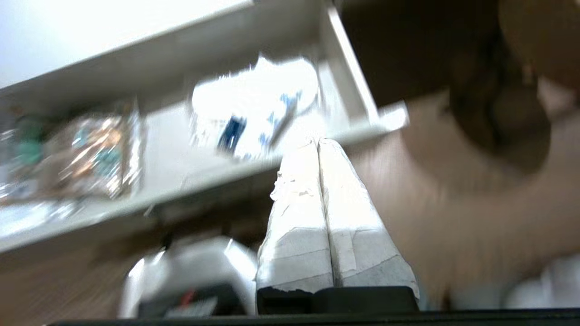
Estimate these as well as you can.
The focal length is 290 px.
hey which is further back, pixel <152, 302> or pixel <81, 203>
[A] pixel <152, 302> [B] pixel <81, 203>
[A] pixel <152, 302>
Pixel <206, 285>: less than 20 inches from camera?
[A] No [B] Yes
[A] No
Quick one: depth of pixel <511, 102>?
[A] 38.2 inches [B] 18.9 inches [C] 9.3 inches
[A] 38.2 inches
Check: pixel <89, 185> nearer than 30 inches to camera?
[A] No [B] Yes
[B] Yes
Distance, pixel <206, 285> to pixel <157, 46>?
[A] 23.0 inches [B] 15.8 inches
[A] 23.0 inches
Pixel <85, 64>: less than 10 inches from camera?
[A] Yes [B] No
[B] No
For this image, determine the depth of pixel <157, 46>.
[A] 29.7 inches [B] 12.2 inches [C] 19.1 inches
[C] 19.1 inches
